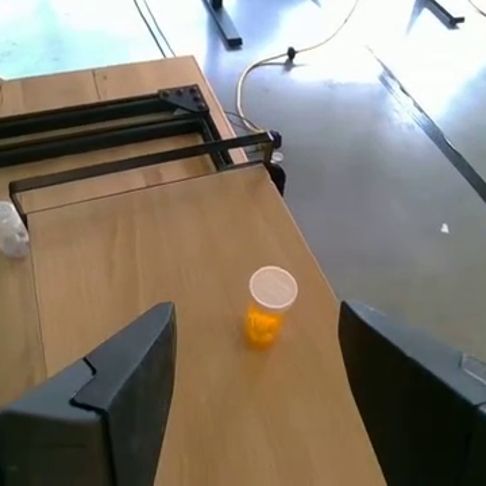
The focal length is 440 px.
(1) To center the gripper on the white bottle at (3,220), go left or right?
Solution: Left.
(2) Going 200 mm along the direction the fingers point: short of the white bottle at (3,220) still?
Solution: Yes.
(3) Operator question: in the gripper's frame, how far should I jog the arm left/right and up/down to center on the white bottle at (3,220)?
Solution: Left: 233 mm, down: 77 mm.
